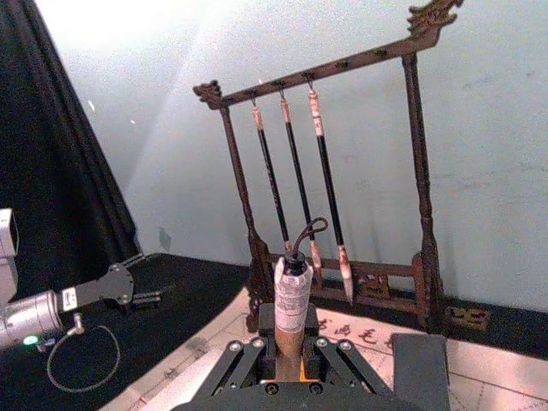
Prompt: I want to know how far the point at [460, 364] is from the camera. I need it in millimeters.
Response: 367 millimeters

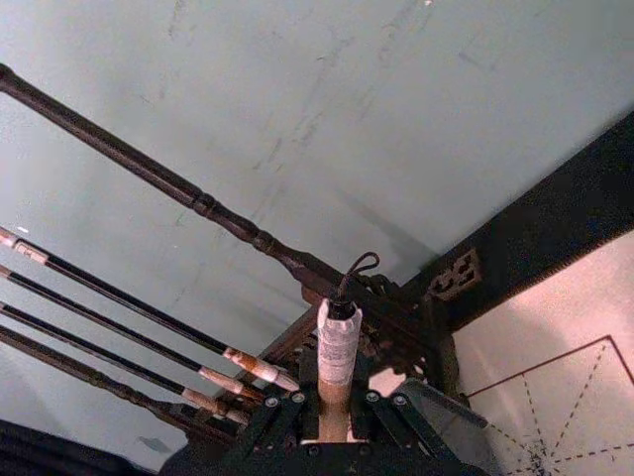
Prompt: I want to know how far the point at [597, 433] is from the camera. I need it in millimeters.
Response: 179 millimeters

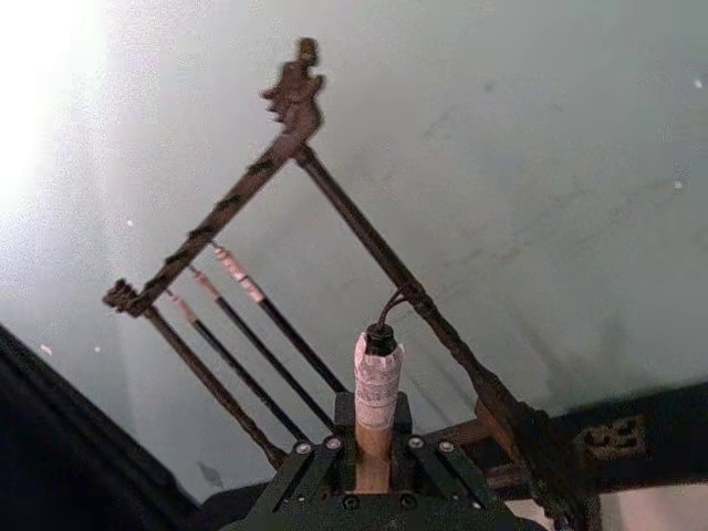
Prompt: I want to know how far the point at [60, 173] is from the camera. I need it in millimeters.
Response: 567 millimeters

